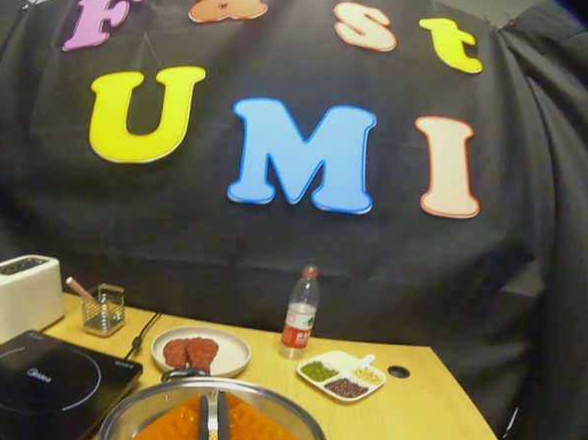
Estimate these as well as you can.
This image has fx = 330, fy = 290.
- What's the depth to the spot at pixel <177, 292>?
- 75.6 centimeters
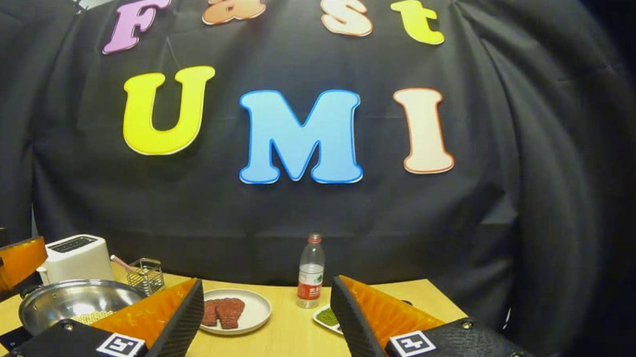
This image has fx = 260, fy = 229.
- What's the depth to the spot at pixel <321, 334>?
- 44.8 centimeters
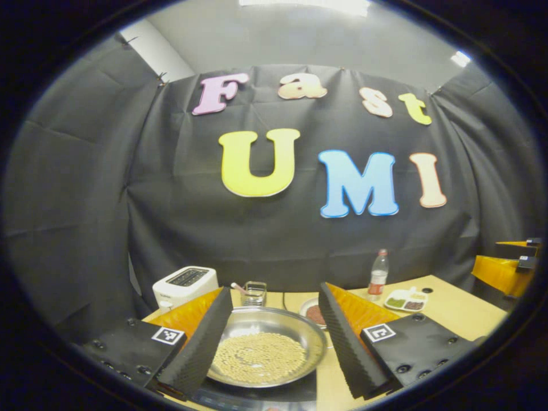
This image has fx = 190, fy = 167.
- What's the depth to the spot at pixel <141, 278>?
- 75.6 centimeters
